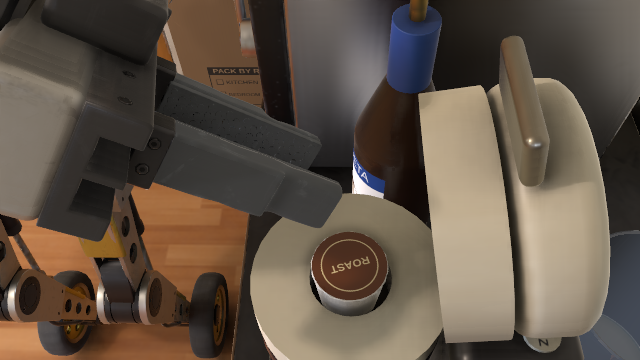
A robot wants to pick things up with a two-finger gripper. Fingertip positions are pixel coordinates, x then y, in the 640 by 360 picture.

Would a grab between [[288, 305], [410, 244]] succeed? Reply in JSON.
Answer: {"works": false, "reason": "blocked"}

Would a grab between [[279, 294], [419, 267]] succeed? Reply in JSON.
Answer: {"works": false, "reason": "blocked"}

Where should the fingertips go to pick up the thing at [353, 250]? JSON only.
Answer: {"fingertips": [[331, 216], [374, 339]]}

